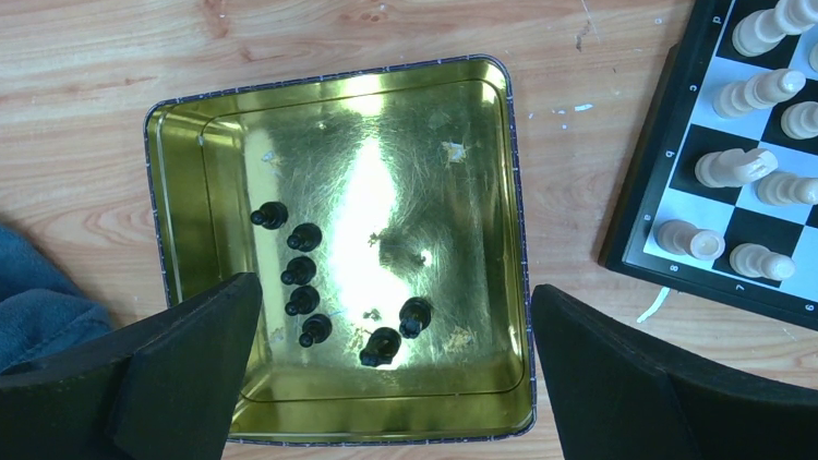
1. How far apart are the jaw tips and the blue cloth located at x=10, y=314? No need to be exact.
about 23 cm
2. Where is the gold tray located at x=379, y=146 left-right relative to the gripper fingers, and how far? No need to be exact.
left 1 cm
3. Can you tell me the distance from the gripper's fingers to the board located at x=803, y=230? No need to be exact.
about 20 cm
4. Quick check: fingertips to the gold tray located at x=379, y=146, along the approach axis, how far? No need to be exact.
about 12 cm
